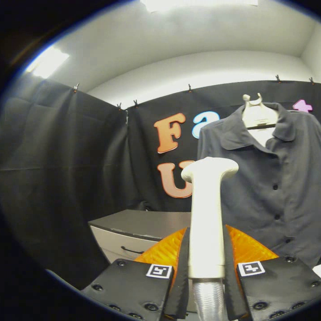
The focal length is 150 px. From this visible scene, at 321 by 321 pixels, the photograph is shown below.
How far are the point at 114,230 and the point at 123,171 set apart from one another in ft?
2.502

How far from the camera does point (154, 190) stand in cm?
124.3

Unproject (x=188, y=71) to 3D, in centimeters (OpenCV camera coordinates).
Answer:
(24.9, -136.3, 158.3)

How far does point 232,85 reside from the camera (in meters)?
1.061

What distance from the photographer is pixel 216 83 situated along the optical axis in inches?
52.78

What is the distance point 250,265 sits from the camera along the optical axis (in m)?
0.047

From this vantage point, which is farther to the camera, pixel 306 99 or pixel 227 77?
pixel 227 77

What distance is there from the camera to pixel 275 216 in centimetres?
26.8

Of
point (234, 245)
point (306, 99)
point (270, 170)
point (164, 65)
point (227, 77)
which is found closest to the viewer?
point (234, 245)

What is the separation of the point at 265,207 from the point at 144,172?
1.079 m

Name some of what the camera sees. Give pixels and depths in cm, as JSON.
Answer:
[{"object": "cream plastic garment steamer handle", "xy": [206, 214], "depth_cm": 11.4}]

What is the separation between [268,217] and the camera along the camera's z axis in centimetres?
27.9

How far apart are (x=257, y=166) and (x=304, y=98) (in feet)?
4.066

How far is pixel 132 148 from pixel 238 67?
5.601ft

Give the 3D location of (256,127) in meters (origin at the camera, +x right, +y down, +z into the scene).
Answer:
(0.280, -0.122, 0.362)

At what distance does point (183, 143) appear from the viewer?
1.124 m

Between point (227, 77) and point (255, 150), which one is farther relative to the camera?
point (227, 77)

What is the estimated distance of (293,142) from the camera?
0.924ft
